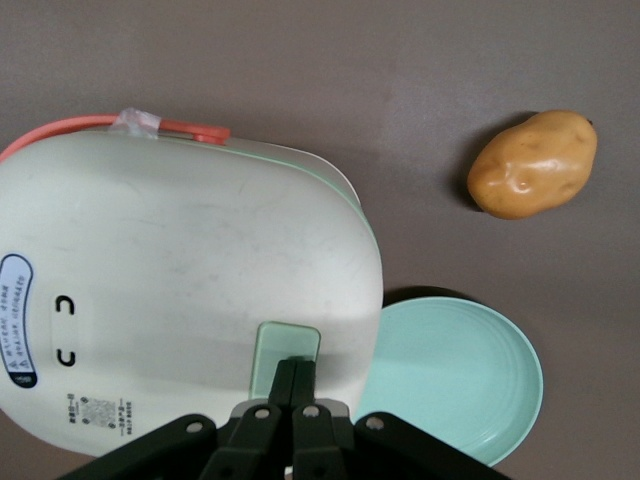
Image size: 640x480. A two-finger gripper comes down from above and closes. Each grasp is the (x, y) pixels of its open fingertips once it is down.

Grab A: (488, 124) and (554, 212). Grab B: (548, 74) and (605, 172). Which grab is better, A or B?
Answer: A

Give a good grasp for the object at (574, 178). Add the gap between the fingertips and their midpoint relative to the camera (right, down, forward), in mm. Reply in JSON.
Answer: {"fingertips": [[506, 112], [545, 216]], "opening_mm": 86, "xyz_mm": [152, -56, 288]}

